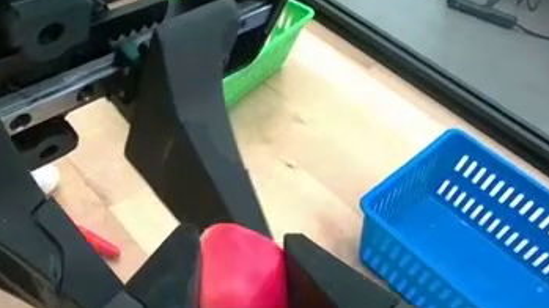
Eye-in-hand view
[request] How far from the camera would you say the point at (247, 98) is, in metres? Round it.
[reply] Roughly 0.44 metres.
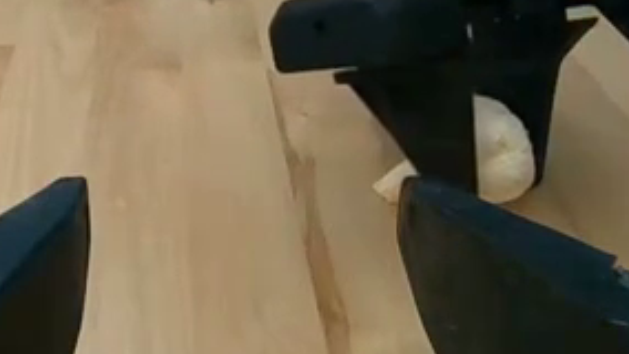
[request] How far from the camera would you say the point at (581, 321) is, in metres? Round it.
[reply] Roughly 0.07 metres.
